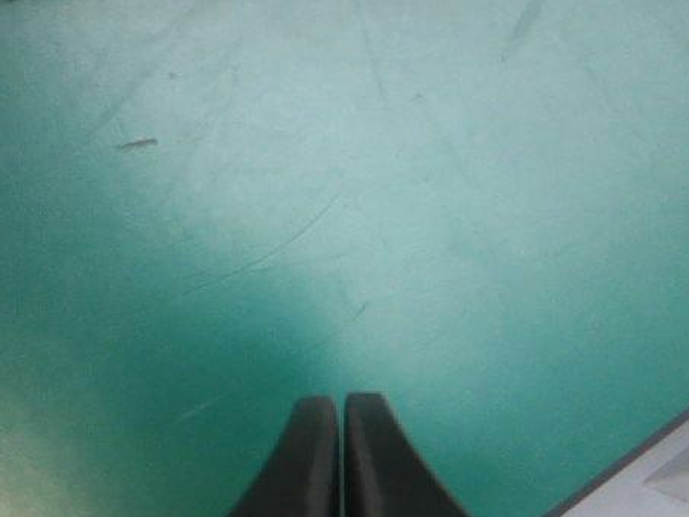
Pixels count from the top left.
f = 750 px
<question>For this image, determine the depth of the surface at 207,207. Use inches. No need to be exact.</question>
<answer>7 inches</answer>
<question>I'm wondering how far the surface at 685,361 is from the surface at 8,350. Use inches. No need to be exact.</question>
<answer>6 inches</answer>
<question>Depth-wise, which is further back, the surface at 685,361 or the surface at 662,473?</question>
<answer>the surface at 662,473</answer>
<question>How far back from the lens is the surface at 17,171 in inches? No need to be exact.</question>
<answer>7 inches</answer>
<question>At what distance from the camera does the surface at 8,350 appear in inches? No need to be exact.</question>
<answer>7 inches</answer>
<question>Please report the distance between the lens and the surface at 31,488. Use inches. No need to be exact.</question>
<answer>7 inches</answer>
